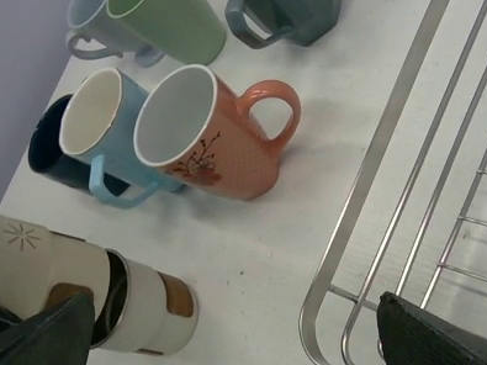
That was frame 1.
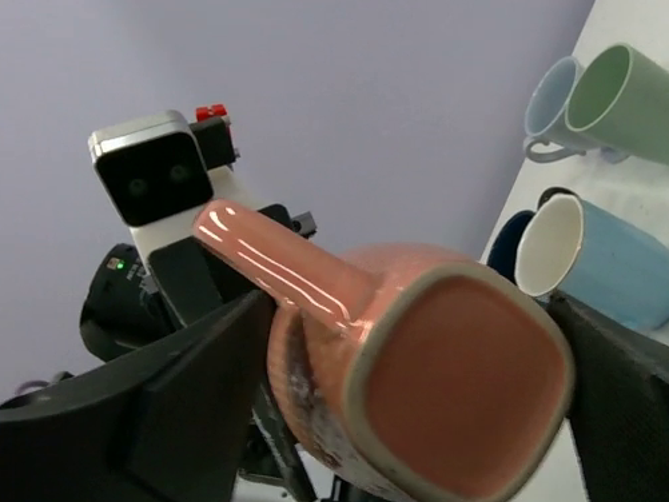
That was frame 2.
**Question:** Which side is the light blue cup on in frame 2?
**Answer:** right

